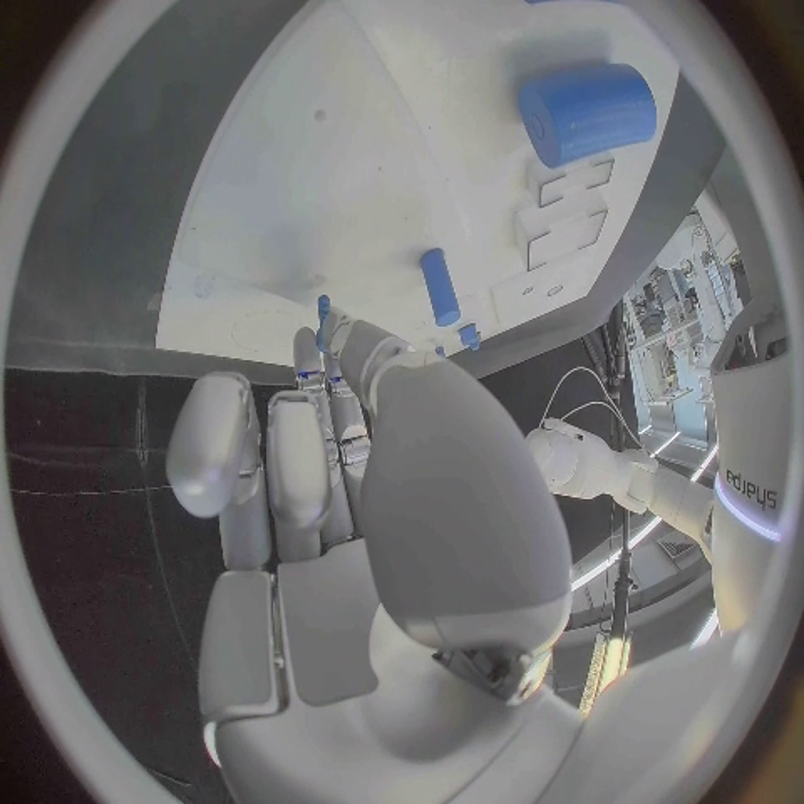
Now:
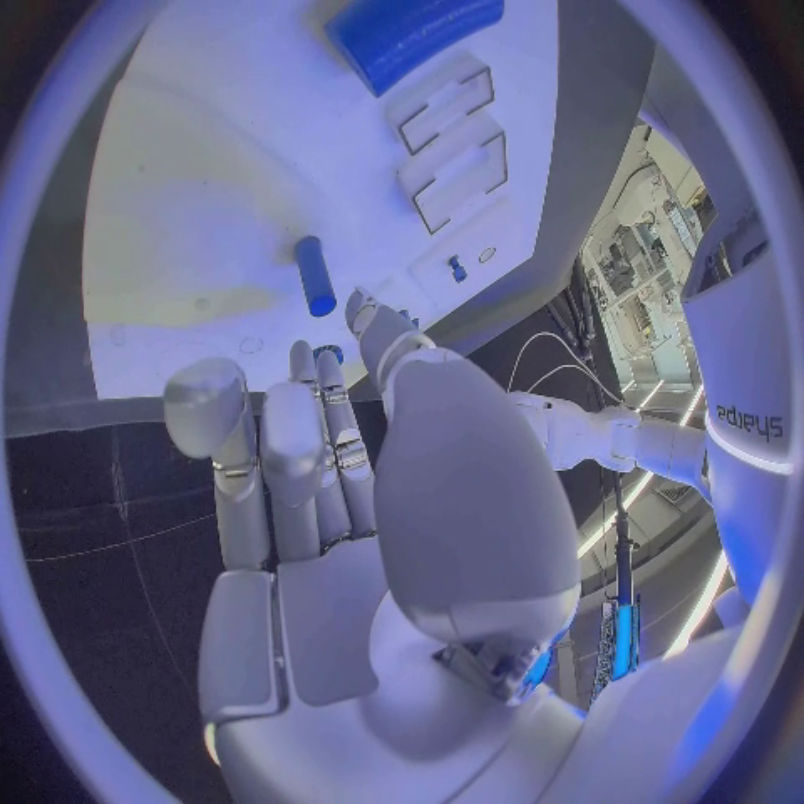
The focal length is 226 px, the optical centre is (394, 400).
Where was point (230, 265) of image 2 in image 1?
[352, 247]
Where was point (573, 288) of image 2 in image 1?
[610, 327]
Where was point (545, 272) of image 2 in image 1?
[591, 309]
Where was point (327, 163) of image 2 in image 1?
[472, 189]
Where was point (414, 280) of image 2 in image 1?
[491, 300]
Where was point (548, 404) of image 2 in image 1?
[579, 436]
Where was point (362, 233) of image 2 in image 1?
[470, 253]
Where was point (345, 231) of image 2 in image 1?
[459, 248]
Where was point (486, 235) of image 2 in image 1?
[559, 275]
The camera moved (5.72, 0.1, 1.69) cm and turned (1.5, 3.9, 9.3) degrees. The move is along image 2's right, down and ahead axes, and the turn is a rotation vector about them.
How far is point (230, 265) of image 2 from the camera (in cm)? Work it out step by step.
Match in image 1: (352, 247)
Lens distortion: too large to triangulate
Estimated depth ≈ 11.2 cm
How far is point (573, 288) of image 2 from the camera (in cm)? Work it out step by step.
Match in image 1: (610, 327)
Lens distortion: too large to triangulate
Estimated depth ≈ 56.9 cm
